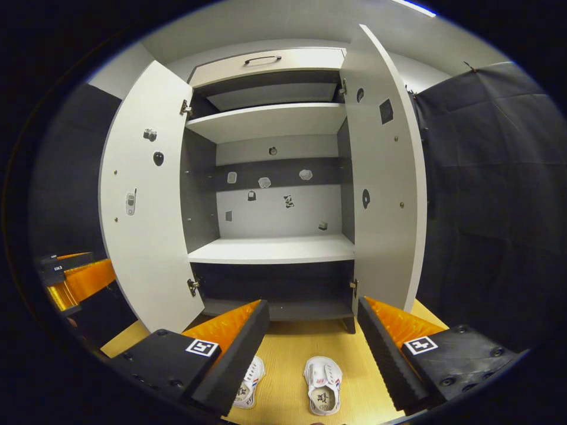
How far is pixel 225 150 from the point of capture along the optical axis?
71.5 centimetres

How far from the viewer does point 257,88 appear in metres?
0.521

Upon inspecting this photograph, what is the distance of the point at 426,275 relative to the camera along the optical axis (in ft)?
2.747

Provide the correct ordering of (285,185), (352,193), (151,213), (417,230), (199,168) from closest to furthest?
(417,230) → (151,213) → (352,193) → (199,168) → (285,185)

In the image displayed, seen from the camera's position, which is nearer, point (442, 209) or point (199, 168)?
point (199, 168)

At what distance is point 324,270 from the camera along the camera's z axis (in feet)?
2.389

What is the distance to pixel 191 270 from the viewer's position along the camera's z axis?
1.597 feet

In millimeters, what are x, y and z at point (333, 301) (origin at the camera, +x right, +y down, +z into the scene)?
(148, 312, 506)

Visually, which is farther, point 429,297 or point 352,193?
point 429,297

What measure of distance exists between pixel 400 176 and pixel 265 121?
46.7 centimetres

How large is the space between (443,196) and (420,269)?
3.031 feet

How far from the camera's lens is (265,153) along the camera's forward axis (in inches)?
27.62

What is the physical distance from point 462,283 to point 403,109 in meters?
1.017

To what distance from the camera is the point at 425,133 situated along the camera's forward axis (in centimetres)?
82.8

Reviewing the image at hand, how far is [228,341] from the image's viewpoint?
80mm

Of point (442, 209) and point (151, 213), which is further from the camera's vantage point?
point (442, 209)

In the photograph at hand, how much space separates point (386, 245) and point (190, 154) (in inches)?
23.25

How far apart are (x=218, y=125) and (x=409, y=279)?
2.087 feet

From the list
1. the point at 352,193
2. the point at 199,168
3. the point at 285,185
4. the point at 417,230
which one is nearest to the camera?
the point at 417,230

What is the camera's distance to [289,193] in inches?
27.86

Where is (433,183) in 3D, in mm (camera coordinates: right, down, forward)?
(853, -199, 824)

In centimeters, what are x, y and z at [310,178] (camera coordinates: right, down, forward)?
(10.1, -14.6, 69.3)

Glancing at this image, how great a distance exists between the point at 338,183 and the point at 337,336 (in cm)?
62.2
